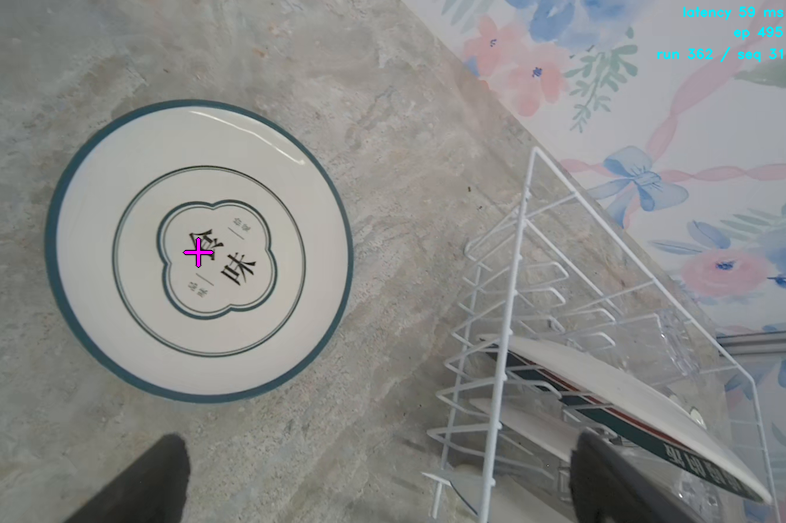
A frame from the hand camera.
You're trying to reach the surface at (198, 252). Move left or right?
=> left
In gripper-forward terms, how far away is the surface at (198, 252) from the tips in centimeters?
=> 15.9
